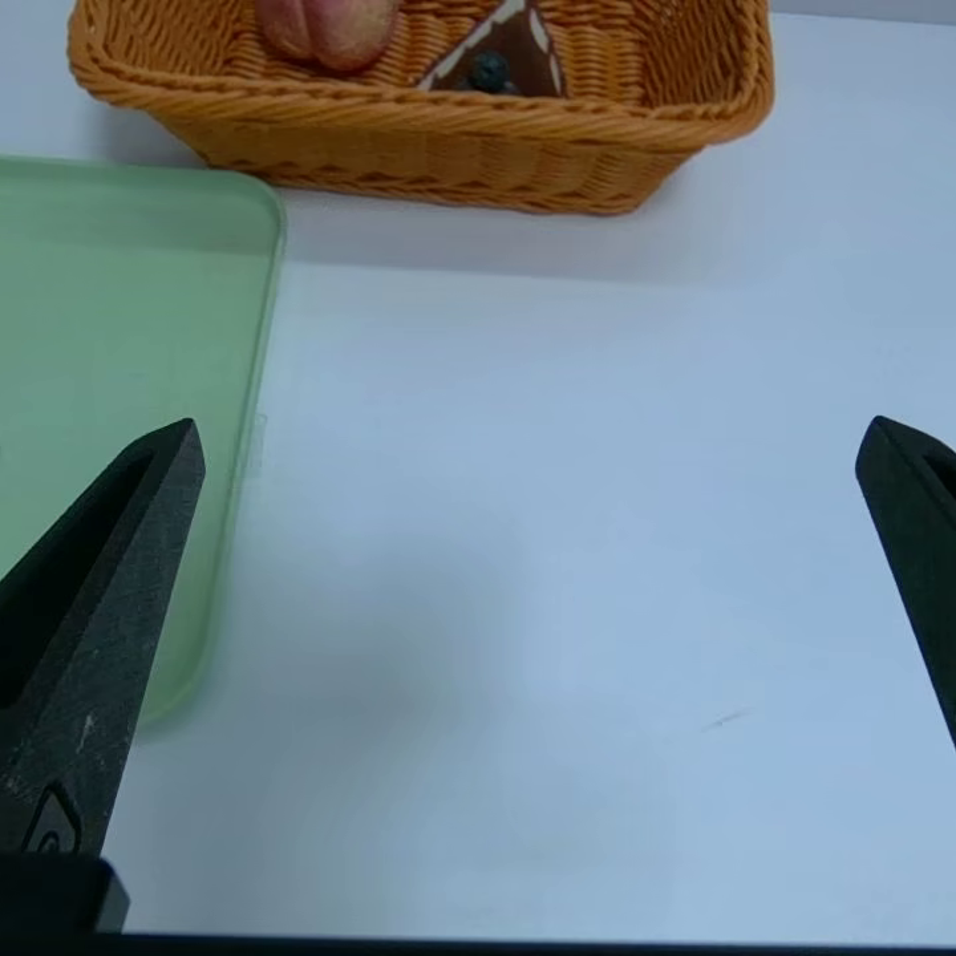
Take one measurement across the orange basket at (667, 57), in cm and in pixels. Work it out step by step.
Actual size ≈ 26.1 cm
Opposite edges: (124, 106), (770, 106)
Size in the image = 770 − 124 = 646 px
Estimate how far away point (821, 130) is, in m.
0.467
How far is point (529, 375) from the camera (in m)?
0.392
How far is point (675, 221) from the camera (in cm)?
43.4
